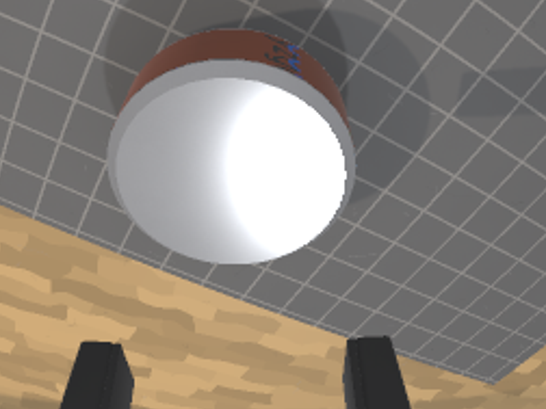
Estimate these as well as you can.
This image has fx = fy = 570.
Given 30 centimetres, is the can at (232, 148) nearer the camera than that? Reply YES or NO.
YES

What's the distance to the spot at pixel (258, 299) from the camera position? Roughly is fine. Say it as you would aloud.
twenty-eight centimetres

Is distance camera to the spot at pixel (469, 349) smaller than 19 centimetres? Reply YES or NO.
NO

Checking: how far is the spot at pixel (367, 14) from my camera right now? Roughly is fine. Say it as you would aloud.
nineteen centimetres

